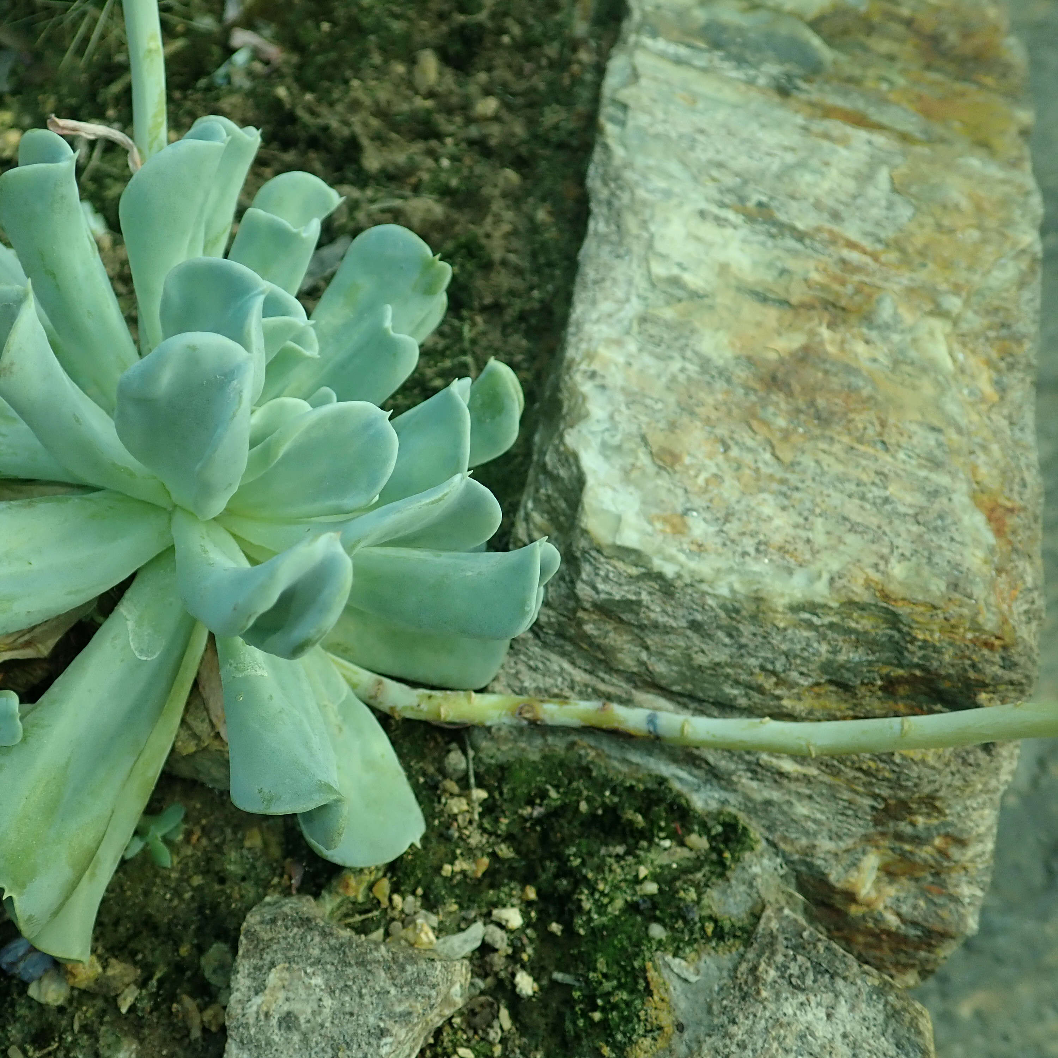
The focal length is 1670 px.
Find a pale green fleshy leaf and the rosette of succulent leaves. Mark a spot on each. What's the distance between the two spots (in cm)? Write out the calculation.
Pale green fleshy leaf: at (78, 771), depth ≈ 34.1 cm
Rosette of succulent leaves: at (157, 501), depth ≈ 34.9 cm
Offset across the image ≈ 5.7 cm
Depth offset = 34.9 - 34.1 = 0.8 cm
Distance = √(offset across the image² + depth offset²) = √(5.7² + 0.8²) = 5.8 cm
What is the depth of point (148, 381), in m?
0.300
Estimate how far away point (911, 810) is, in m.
0.398
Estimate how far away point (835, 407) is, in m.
0.422
